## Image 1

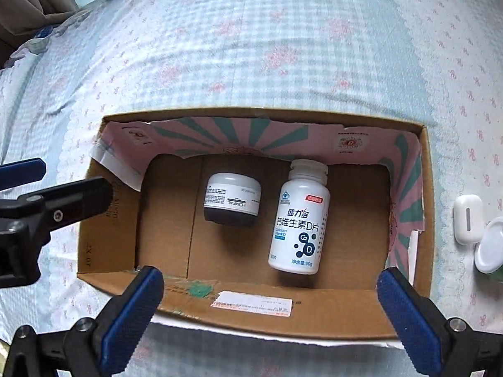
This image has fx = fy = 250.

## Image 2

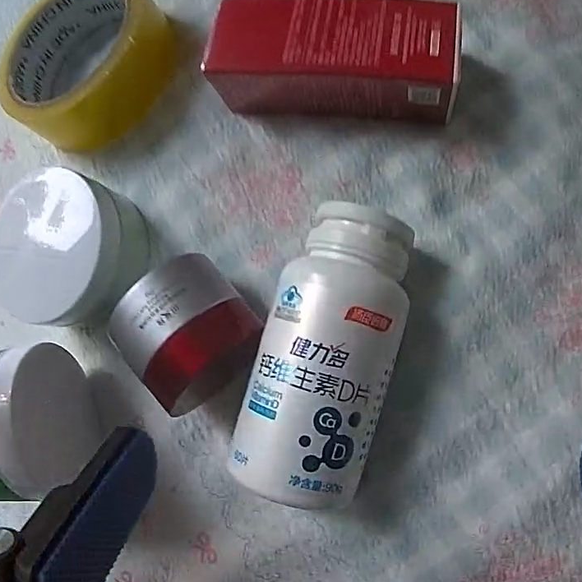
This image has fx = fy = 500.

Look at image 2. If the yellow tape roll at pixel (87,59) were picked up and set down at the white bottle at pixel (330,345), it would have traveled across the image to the right.
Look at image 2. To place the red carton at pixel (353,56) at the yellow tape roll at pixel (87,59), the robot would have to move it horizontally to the left in the image.
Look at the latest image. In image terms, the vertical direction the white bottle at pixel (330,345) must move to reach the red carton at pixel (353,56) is up.
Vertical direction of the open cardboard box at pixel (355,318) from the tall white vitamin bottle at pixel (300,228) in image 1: down
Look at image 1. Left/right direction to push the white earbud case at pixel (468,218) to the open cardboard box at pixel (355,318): left.
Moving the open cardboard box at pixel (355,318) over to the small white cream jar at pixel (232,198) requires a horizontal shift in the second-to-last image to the left.
